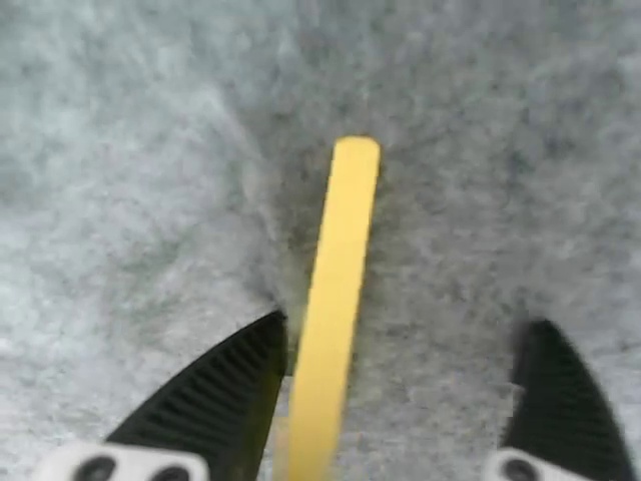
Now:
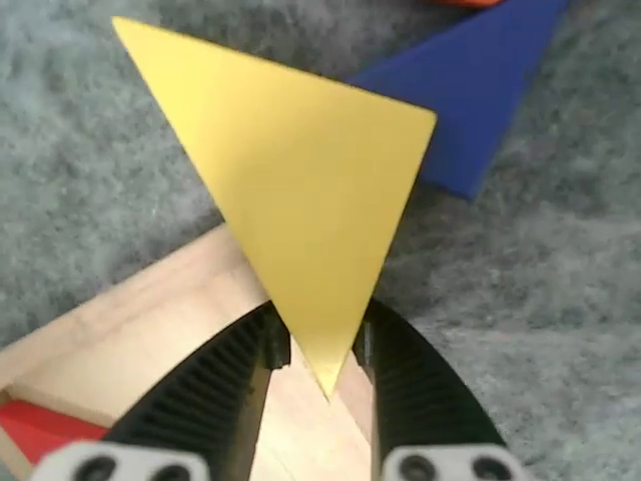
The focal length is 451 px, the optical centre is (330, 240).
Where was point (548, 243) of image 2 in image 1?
out of view
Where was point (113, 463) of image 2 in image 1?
on the gripper
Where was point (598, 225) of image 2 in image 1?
out of view
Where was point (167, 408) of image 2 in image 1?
on the gripper
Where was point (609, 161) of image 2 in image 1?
out of view
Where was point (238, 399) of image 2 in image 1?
on the gripper
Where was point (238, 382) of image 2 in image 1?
on the gripper
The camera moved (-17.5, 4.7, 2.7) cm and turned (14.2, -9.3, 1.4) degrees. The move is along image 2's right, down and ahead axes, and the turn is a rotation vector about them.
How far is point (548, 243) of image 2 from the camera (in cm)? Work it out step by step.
Same point in image 1: out of view, so can't triangulate
Estimated depth ~ 10.7 cm
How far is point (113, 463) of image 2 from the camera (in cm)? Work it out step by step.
Same point in image 1: it moves with the camera, so can't triangulate
Estimated depth ~ 7.2 cm
